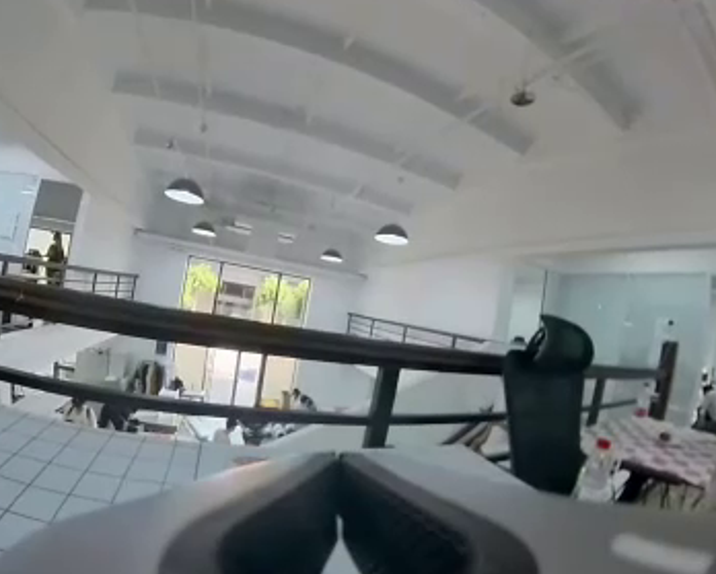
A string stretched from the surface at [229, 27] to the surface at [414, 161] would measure 3174 mm.
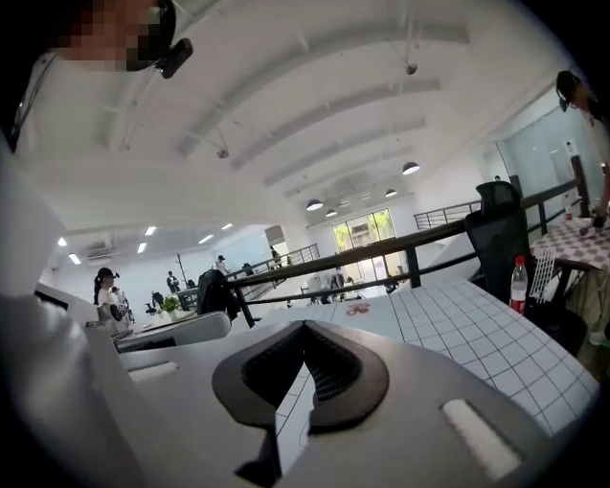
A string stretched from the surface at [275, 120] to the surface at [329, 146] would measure 1769 mm.
